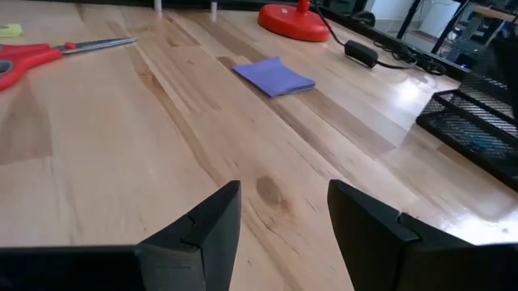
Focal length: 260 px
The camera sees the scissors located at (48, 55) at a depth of 0.25 m.
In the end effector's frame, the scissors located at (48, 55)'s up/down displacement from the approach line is 0.05 m up.
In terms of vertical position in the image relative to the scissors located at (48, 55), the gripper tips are further down.
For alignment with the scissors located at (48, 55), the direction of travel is left.
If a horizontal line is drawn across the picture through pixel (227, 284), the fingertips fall above it.
